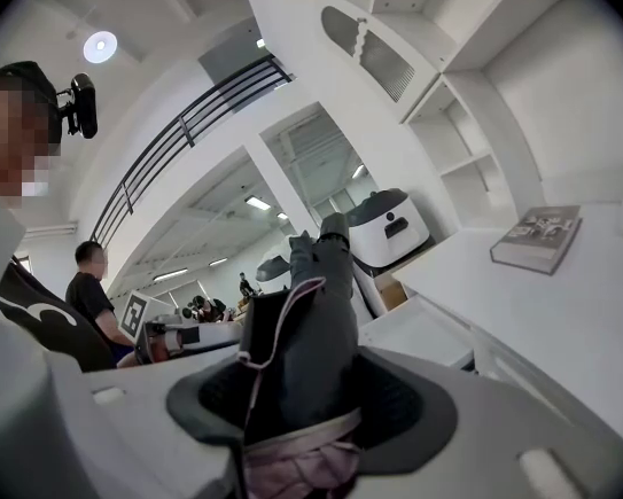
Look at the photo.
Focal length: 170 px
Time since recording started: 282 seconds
Check whether the point at (429, 329) lies at a greater depth than the surface at (164, 205). (yes/no)
no
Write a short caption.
Wide-angle view beside a white desk
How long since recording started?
282 seconds
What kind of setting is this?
a large, bright indoor room
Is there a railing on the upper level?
Yes, a dark one.
